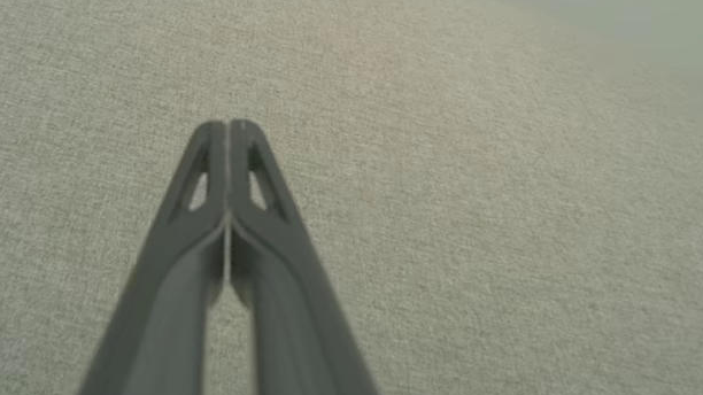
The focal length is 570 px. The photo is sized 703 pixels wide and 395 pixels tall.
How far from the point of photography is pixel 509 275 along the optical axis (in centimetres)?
24.9

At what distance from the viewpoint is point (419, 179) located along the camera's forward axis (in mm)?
263

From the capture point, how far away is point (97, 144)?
196mm

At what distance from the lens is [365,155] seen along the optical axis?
25.8 centimetres

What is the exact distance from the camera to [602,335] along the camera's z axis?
251mm

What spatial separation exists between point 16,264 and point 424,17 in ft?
1.00

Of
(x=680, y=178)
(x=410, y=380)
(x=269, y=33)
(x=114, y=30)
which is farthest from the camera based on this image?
(x=680, y=178)

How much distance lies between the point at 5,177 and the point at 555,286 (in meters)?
0.22

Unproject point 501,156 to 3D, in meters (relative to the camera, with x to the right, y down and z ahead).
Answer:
(0.072, -0.021, 0.301)

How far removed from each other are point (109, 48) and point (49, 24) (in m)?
0.03

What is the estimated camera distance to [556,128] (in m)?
0.34

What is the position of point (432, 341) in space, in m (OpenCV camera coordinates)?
(0.026, 0.049, 0.213)

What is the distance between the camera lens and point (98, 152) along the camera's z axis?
194mm

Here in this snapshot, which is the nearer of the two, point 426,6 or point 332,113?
point 332,113

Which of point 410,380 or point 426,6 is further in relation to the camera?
point 426,6

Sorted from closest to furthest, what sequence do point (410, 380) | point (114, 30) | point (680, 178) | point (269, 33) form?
1. point (410, 380)
2. point (114, 30)
3. point (269, 33)
4. point (680, 178)

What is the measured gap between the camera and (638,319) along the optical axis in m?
0.27

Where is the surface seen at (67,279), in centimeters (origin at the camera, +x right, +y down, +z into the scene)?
(-8.7, 2.7, 16.4)

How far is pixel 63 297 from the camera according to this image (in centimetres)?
16.1

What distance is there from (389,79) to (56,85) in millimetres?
174

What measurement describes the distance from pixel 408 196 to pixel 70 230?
0.456ft

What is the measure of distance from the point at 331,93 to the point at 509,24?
0.21 meters

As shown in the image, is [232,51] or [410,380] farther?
[232,51]
